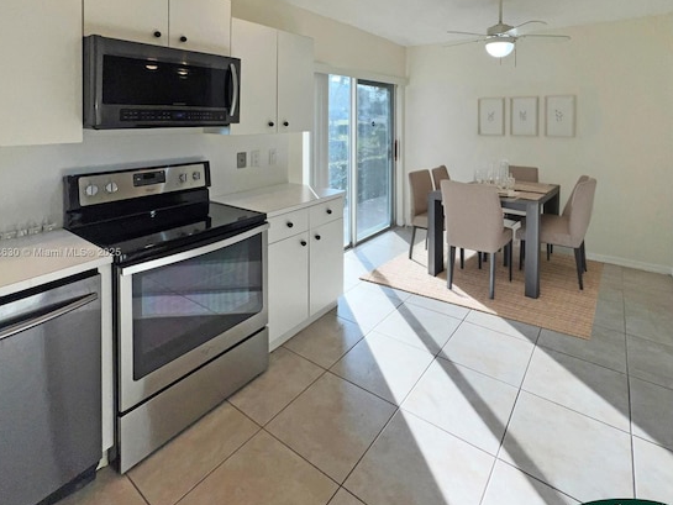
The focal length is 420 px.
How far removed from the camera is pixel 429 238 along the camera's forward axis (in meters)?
3.82

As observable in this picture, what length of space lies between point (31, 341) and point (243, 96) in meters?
1.72

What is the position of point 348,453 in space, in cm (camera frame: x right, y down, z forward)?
(6, 87, 180)

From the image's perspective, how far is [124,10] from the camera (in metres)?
1.91

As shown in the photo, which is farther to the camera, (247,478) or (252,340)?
(252,340)

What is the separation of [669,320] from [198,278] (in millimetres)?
3197

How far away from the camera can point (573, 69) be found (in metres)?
4.16

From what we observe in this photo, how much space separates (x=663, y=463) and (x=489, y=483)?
2.45ft

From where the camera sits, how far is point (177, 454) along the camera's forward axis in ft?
6.04

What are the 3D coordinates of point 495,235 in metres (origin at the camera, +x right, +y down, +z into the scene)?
(1.26, -0.14, 3.25)

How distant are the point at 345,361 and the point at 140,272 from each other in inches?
50.7

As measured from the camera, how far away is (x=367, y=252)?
4.63m

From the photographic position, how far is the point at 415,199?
168 inches

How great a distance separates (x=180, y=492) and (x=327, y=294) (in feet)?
5.33

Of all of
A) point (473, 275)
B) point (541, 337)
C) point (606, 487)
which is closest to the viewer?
point (606, 487)

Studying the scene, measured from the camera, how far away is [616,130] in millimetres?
4009

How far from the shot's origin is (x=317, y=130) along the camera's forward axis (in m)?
3.98

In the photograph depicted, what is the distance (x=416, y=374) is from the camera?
7.73ft

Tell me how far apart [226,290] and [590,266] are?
3.69 meters

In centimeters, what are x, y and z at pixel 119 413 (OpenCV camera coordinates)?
(-87, 64, 173)

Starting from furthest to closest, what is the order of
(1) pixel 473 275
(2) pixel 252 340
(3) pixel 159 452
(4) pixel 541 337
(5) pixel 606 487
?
(1) pixel 473 275 > (4) pixel 541 337 > (2) pixel 252 340 > (3) pixel 159 452 > (5) pixel 606 487

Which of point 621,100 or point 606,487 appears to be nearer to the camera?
point 606,487

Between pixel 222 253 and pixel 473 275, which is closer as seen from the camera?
pixel 222 253
